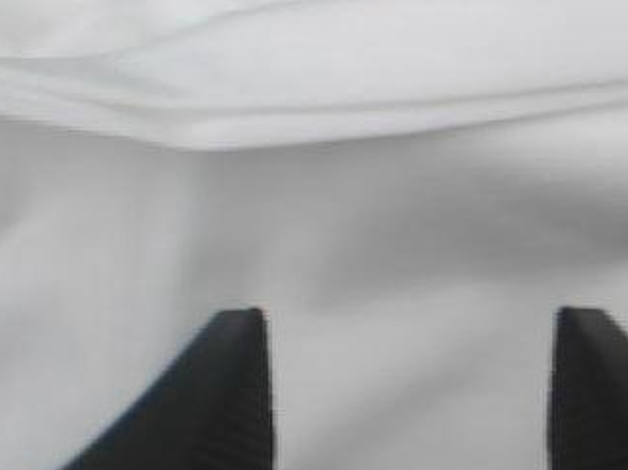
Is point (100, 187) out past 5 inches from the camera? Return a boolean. true
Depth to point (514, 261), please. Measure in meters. Close to 0.23 meters.
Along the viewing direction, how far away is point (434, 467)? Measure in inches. Approximately 9 inches.
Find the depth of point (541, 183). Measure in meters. 0.22 meters, roughly.
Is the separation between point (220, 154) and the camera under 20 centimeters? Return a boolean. false
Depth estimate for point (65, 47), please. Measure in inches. About 11 inches from the camera.
